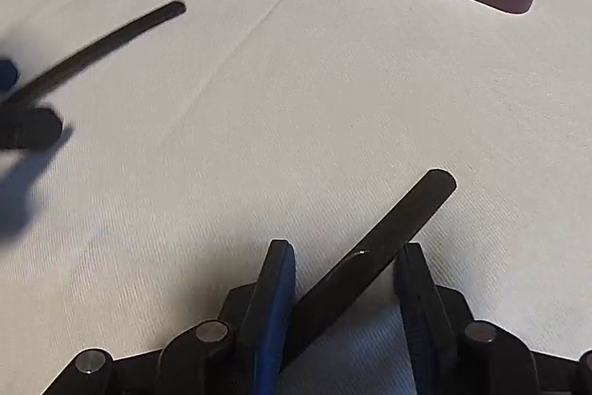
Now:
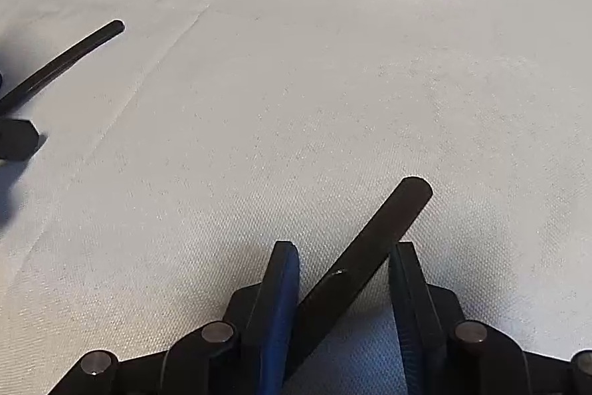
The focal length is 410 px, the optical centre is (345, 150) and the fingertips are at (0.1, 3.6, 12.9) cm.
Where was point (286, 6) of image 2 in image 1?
[366, 7]
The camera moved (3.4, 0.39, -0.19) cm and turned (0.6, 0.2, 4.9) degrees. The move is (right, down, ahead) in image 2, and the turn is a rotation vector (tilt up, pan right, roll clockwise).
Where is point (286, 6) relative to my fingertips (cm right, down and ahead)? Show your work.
Match in image 1: (366, 7)
Lens distortion: small
Without the rotation = (366, 7) rotated by (-0.6, -0.2, -4.9) degrees = (352, 11)
Disparity in x = 352 − 286 = 66 px
Pixels from centre = 352 − 345 = 7 px
Depth = (focal length × move right − pixels from centre × move ahead) / disparity = (410 × 3.4 − 7 × (-0.19)) / 66 = (1394 − (-1.33)) / 66 = 1395.33 / 66 = 21.1 cm
Right of the camera ≈ -3.2 cm
Down from the camera ≈ -7.8 cm
From the fingertips = (right, down, depth) − fingertips = (-3.2, -7.8, 21.1) − (0.1, 3.6, 12.9) = (-3.3, -11.4, 8.2) cm
Is that point where the fingertips would close? no
